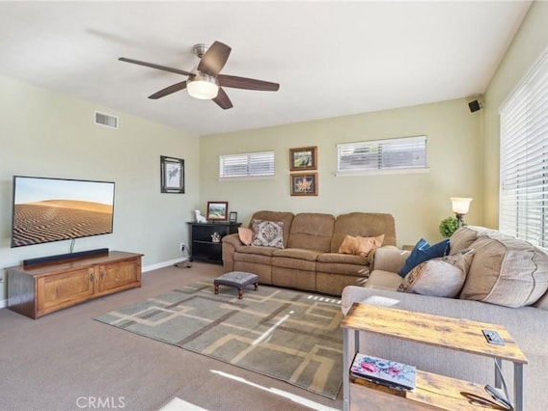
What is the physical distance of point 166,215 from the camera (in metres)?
5.05

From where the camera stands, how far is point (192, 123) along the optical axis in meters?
4.83

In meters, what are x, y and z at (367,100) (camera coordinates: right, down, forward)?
(1.29, -1.46, 3.89)

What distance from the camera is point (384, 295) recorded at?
1606 mm

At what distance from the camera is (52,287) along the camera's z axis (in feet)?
9.20

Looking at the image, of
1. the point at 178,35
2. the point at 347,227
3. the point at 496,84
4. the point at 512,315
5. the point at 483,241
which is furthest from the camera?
the point at 347,227

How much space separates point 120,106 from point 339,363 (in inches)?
169

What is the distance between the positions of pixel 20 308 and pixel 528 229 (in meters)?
4.82

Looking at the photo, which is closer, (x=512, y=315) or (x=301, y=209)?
(x=512, y=315)

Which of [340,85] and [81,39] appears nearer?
[81,39]

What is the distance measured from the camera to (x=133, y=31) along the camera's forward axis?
7.16 feet

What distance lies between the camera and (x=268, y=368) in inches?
78.4

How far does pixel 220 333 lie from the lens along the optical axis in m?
2.49

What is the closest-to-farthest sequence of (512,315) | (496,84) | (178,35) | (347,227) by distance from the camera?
(512,315)
(178,35)
(496,84)
(347,227)

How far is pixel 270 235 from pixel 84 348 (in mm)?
2832

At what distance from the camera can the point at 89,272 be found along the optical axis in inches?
124

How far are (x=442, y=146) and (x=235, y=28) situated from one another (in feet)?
10.8

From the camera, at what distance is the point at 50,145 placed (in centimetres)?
336

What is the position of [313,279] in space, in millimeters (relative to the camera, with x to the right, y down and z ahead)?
(514, 989, 3702)

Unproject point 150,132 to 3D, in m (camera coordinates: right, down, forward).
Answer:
(-2.18, -1.28, 4.69)

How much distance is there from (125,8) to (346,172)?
11.6 ft

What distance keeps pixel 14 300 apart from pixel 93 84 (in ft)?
8.50
